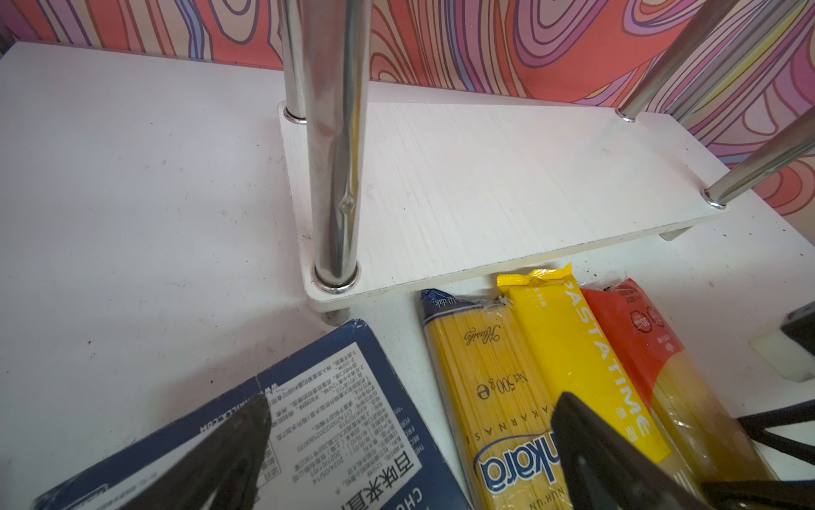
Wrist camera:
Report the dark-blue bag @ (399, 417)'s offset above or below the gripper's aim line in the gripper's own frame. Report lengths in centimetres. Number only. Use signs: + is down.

5

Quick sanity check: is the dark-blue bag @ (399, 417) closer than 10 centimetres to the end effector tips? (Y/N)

Y.

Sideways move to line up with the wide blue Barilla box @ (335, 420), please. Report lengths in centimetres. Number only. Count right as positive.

-4

